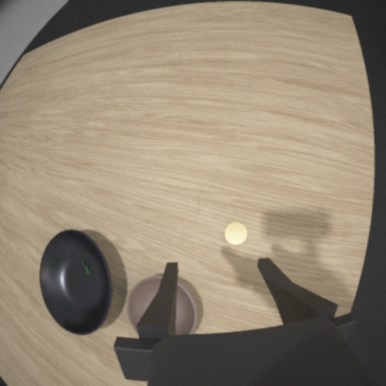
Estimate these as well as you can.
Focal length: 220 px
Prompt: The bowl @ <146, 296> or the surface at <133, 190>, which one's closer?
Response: the bowl @ <146, 296>

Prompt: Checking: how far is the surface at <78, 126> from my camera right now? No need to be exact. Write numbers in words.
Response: thirty-seven centimetres

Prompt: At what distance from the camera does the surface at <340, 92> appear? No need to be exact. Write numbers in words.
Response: twenty-five centimetres

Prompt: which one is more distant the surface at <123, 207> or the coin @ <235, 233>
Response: the surface at <123, 207>

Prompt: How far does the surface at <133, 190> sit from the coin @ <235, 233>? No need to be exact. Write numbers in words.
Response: fifteen centimetres

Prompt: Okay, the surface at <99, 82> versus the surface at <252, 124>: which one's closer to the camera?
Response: the surface at <252, 124>

